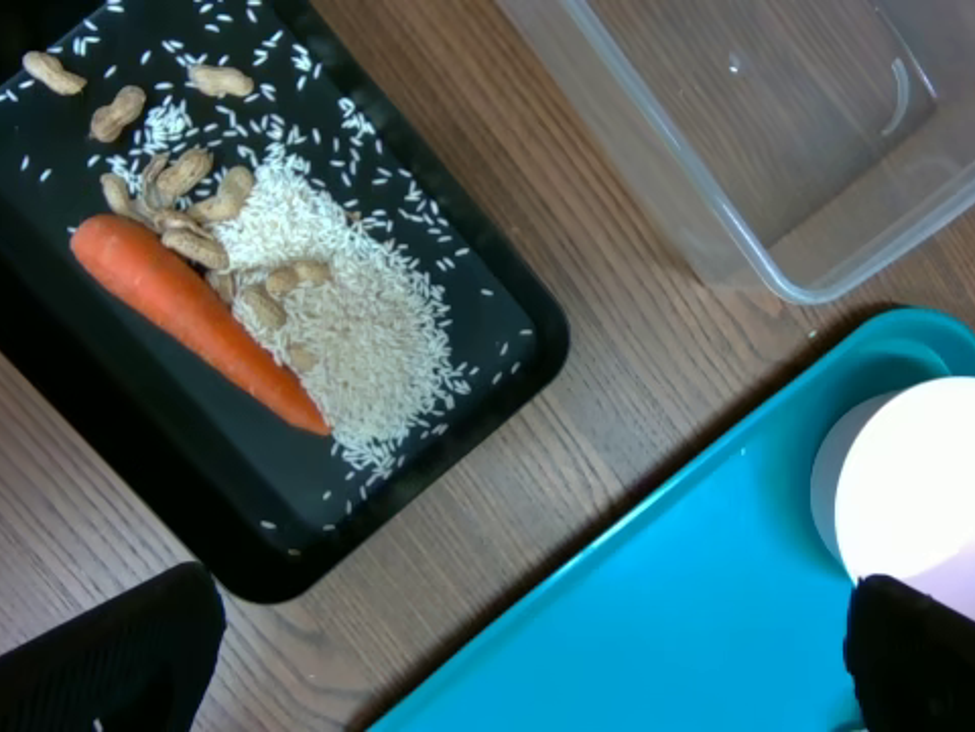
**Question:** If the cup @ (943, 478) had been mistakenly moved to exactly where the carrot @ (139, 271) is, which way would it need to go back in the image, right or left?
(a) left
(b) right
**Answer:** b

**Question:** Which way does the carrot @ (139, 271) travel if it's shoved outward, away from the photo's middle, left or right?
(a) left
(b) right
**Answer:** a

**Question:** From the camera's view, to sweep the cup @ (943, 478) away from the gripper, do you sweep to the right?
(a) yes
(b) no
**Answer:** a

